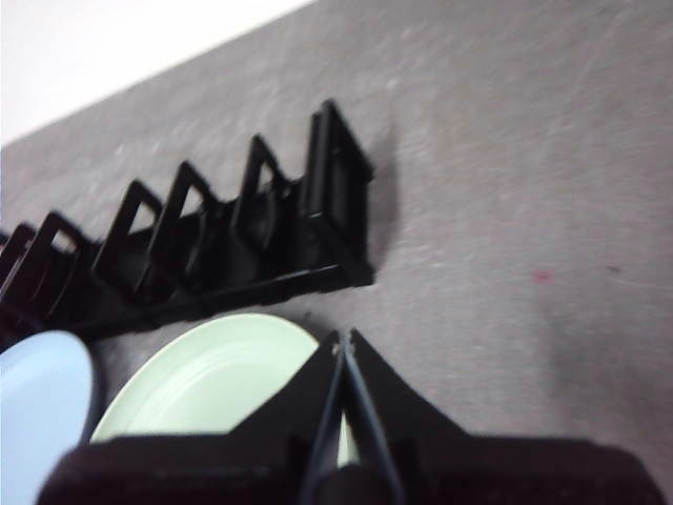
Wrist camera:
pixel (595, 35) depth estimate (inches)	15
pixel (200, 343)/pixel (344, 356) farther from lens	pixel (200, 343)
pixel (417, 271) or pixel (92, 128) farther away	pixel (92, 128)
camera range to pixel (609, 221) (inches)	11
pixel (529, 326) ↔ pixel (609, 221) distance (inches)	3
pixel (92, 128) / pixel (595, 35) distance (inches)	28
real distance pixel (417, 271) to pixel (344, 356) (inches)	8
lens-to-pixel (529, 326) distance (inches)	10
